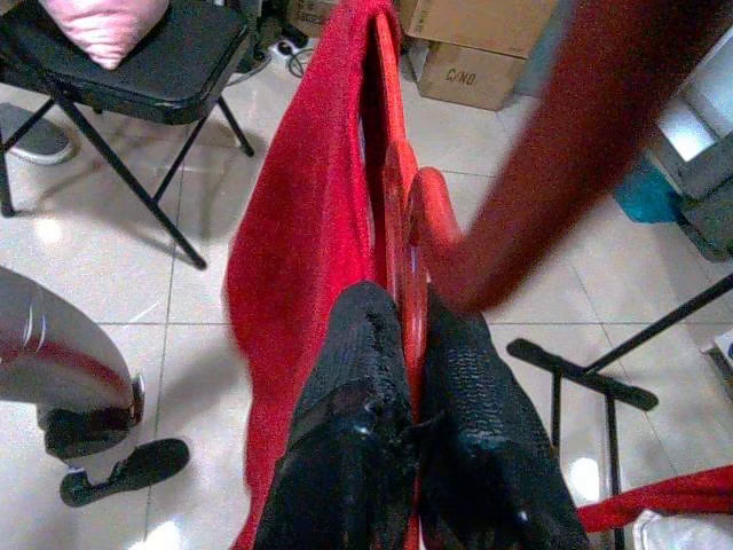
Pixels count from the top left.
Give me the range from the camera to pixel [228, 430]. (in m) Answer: The camera is 0.806 metres from pixel [228, 430].
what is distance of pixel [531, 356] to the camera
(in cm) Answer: Its depth is about 104.1 centimetres.
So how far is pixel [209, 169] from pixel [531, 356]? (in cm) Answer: roughly 89.7 centimetres
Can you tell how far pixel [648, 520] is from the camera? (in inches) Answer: Roughly 22.9 inches from the viewpoint.
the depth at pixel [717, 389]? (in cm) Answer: 114.5 centimetres, roughly.
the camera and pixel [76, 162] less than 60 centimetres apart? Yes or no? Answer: No
